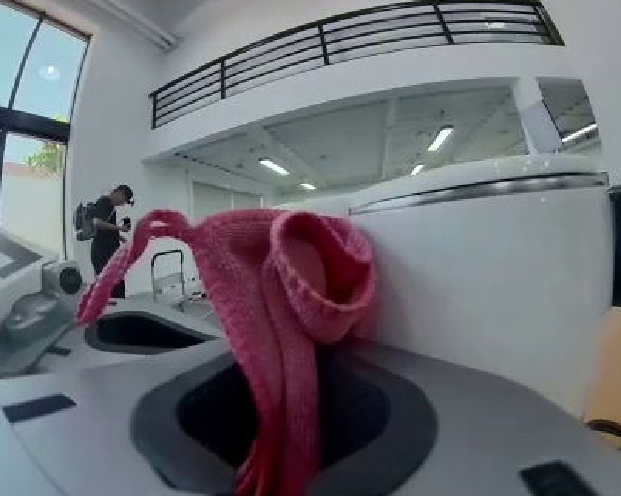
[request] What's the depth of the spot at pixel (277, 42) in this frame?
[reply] 2.368 meters
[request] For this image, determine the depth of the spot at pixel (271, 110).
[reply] 2.424 meters
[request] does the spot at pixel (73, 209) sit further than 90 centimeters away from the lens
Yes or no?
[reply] Yes
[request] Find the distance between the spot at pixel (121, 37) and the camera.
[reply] 2.114 meters
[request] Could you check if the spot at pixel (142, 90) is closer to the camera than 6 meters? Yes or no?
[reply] Yes
